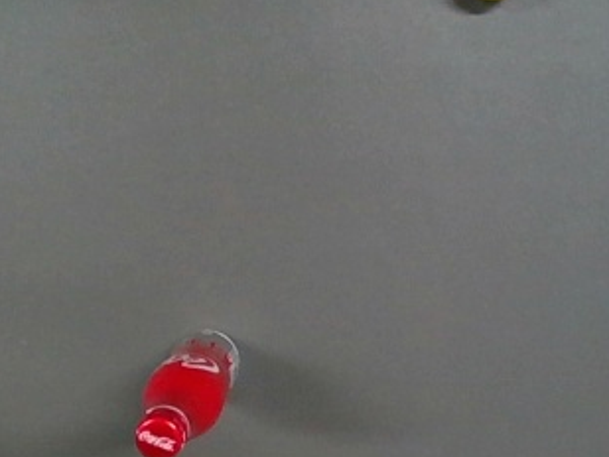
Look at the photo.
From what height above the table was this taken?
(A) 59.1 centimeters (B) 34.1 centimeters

A

